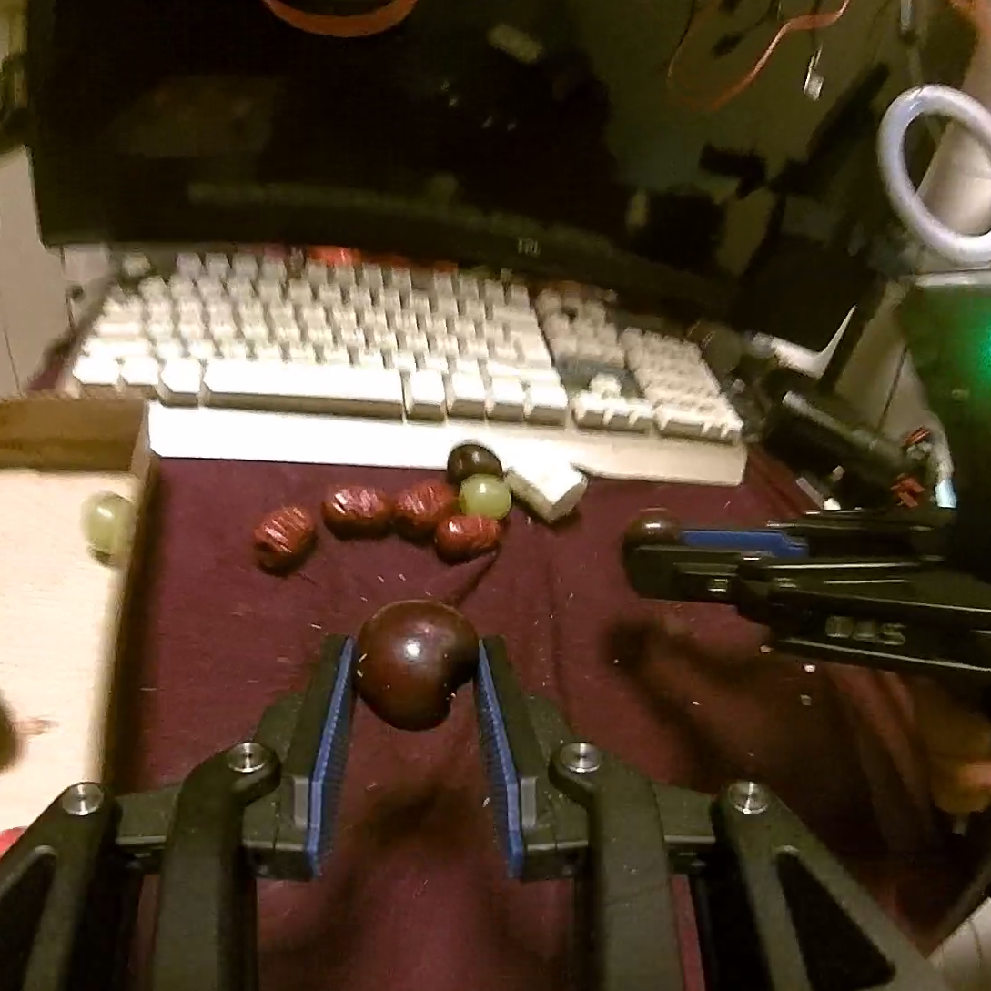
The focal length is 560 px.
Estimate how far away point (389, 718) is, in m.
0.108
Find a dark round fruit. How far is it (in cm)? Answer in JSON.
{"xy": [418, 652], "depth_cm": 10.7}
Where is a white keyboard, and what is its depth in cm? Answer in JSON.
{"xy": [392, 364], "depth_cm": 30.4}
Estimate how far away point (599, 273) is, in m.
0.395
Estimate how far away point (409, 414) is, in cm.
30.5
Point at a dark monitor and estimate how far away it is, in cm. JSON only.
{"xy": [580, 105], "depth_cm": 28.6}
